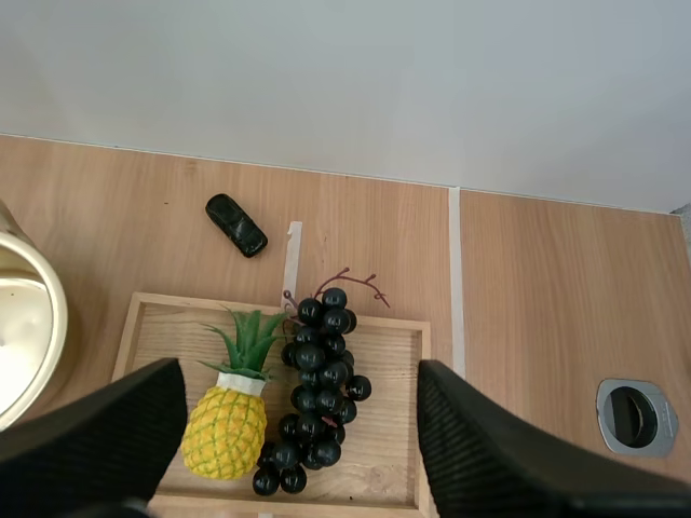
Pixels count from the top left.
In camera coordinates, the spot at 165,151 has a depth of 0.426 meters.
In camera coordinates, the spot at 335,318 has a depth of 0.317 meters.
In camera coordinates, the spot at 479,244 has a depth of 0.436 meters.
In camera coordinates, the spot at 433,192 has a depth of 0.448 meters.
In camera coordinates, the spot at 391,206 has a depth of 0.438 meters.
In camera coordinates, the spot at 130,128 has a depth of 0.391 meters.
